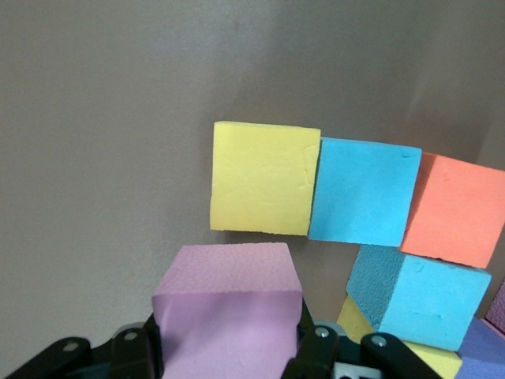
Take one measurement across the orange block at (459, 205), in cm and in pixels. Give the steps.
Physical span ~ 6.1 cm
Endpoints: (446, 261), (470, 163)
Apparent span = sqrt((470 - 446)**2 + (261 - 163)**2) = 101 px
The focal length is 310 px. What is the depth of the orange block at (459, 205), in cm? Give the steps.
Distance from the camera = focal length * physical span / apparent span = 310 * 6.1 / 101 = 18.7 cm
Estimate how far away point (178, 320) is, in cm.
11.5
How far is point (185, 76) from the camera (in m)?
0.216
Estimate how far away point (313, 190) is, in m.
0.176
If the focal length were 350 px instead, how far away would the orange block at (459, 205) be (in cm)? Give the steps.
Distance from the camera = focal length * physical span / apparent span = 350 * 6.1 / 101 = 21.1 cm
